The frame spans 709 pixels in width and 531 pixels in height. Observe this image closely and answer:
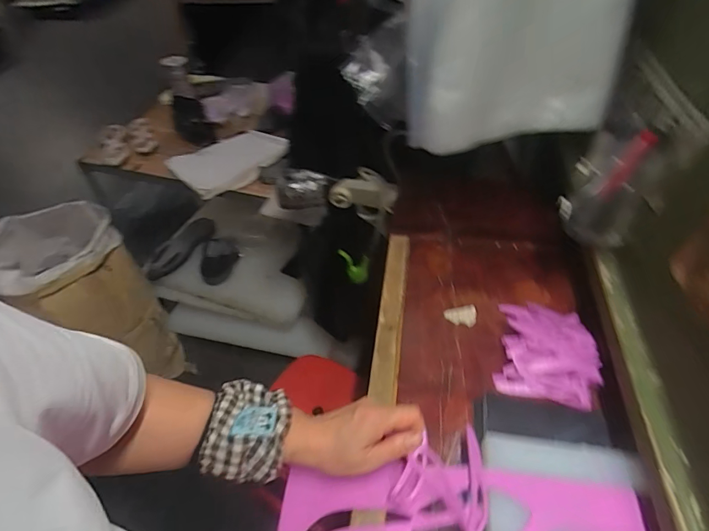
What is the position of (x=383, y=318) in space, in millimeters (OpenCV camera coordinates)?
(38, 69, 539)

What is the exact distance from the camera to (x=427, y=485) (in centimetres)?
39.1

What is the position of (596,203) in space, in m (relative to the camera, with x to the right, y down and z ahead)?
(0.288, -0.074, 0.490)

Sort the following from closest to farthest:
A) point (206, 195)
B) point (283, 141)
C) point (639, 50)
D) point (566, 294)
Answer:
point (639, 50) < point (566, 294) < point (206, 195) < point (283, 141)

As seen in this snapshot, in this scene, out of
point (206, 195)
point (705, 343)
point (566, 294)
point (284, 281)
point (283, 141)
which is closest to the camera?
point (705, 343)

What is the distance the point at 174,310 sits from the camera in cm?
146.7

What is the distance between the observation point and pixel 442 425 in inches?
18.37

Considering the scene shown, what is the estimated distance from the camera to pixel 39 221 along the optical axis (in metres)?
1.25

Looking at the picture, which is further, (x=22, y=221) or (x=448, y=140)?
(x=22, y=221)

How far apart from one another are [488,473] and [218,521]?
3.374 feet

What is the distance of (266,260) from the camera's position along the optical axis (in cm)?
147.7

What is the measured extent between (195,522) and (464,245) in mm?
1068

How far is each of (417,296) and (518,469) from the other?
0.26 m

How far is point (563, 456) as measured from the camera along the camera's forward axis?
0.41 metres

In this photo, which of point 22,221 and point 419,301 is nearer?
point 419,301

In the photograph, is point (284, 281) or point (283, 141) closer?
point (283, 141)

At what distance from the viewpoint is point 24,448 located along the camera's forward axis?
0.18 meters

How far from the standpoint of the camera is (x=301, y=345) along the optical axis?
54.77 inches

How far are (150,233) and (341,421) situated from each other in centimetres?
194.4

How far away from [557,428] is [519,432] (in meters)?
0.04

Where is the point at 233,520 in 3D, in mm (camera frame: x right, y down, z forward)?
(-336, 708, 1141)

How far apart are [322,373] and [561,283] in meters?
0.64

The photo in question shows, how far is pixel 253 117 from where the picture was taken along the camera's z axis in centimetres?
134.3
